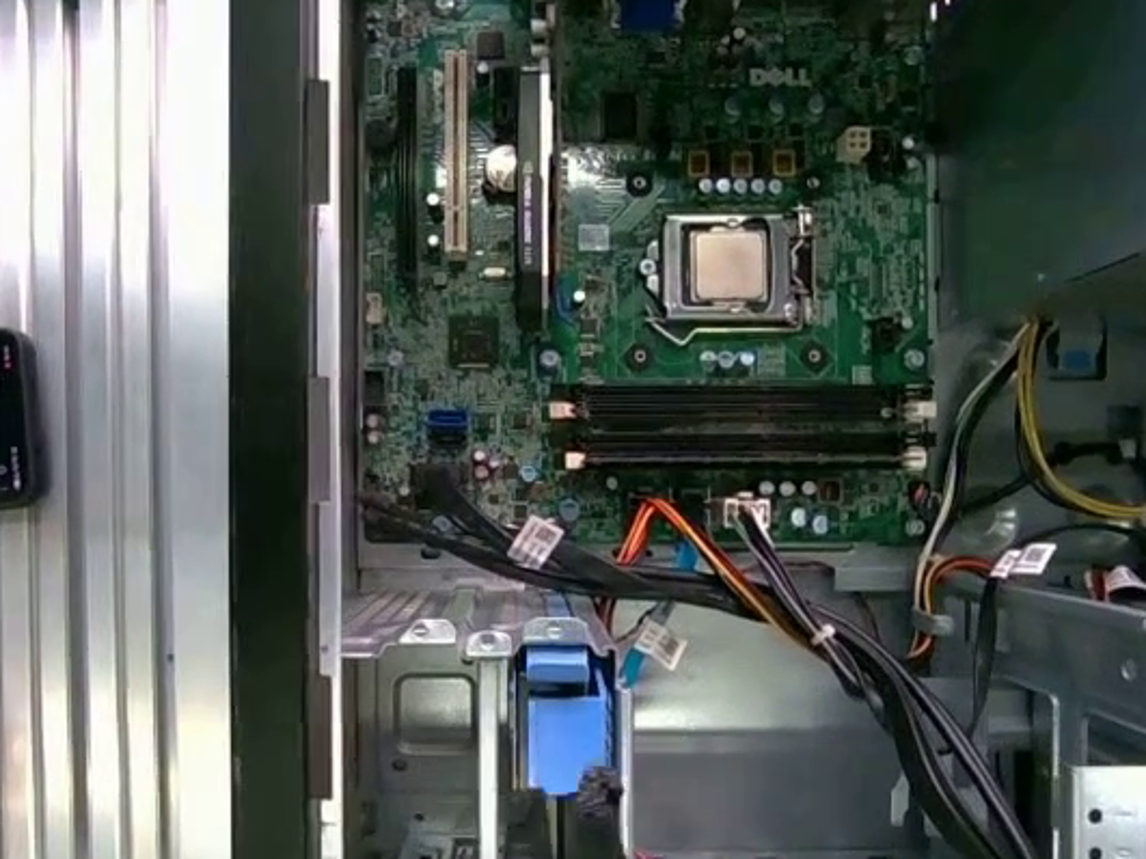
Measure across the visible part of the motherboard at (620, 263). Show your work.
Physical size ≈ 24.3 cm
Opposite edges: (363, 263), (929, 263)
Apparent size = 929 − 363 = 566 px
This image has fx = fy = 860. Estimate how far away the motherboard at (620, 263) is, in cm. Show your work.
Depth = focal length × physical size / apparent size = 860 × 24.3 / 566 = 36.9 cm
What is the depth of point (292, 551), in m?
0.210
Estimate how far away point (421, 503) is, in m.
0.360
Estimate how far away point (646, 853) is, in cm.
38.0
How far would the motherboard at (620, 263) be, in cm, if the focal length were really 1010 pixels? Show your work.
Depth = focal length × physical size / apparent size = 1010 × 24.3 / 566 = 43.4 cm
